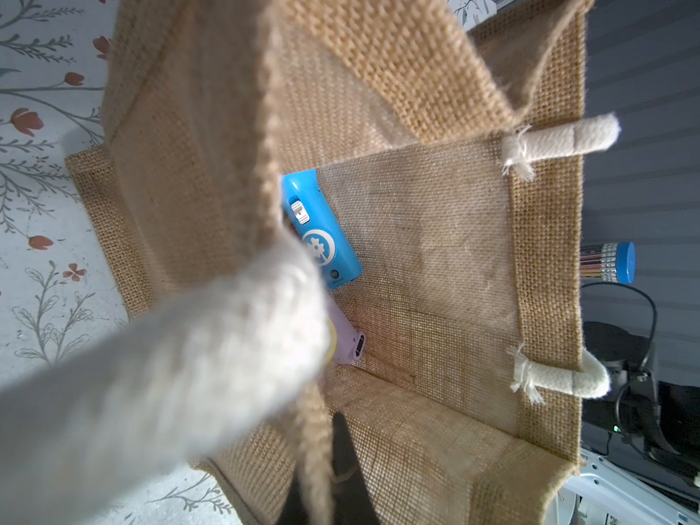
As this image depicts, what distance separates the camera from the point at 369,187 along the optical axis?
223mm

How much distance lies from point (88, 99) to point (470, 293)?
0.991ft

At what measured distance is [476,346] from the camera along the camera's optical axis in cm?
20.7

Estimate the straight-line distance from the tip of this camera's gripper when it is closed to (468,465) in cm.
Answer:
11.3

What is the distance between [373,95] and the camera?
0.259 feet

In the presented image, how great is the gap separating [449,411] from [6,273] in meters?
0.315

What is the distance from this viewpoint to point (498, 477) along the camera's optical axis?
156 millimetres

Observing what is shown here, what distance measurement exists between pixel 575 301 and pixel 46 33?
36.9 cm

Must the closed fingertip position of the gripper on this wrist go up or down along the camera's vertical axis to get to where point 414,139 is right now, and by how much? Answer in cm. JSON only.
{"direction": "up", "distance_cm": 8.5}

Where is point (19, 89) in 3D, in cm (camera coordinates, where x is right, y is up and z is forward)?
(-22.1, 10.8, 17.6)

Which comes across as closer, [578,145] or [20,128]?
[578,145]

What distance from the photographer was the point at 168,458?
67 mm

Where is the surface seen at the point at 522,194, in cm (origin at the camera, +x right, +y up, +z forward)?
(9.1, 3.4, 16.6)

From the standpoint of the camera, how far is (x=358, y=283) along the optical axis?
0.261m

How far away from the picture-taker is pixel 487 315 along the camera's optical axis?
7.78 inches

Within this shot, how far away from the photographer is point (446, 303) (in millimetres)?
215

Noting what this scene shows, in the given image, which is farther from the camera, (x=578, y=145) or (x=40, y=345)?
(x=40, y=345)

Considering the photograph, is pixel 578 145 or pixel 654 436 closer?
pixel 578 145

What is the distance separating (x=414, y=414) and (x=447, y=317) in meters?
0.067

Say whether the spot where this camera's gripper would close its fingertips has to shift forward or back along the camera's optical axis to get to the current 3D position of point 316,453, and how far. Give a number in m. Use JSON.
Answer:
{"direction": "back", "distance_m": 0.024}

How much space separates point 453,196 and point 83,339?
27.8 centimetres

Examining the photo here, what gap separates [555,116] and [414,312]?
0.142 metres

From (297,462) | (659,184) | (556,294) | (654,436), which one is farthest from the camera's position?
(659,184)

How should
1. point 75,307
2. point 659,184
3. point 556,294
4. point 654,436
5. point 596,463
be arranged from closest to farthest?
1. point 556,294
2. point 75,307
3. point 654,436
4. point 596,463
5. point 659,184

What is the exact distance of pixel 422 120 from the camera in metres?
0.085

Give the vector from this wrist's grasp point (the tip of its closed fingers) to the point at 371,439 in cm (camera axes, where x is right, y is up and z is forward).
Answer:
(2.1, -5.6, 9.4)

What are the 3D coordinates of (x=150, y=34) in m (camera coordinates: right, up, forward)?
(-0.054, 0.057, 0.074)
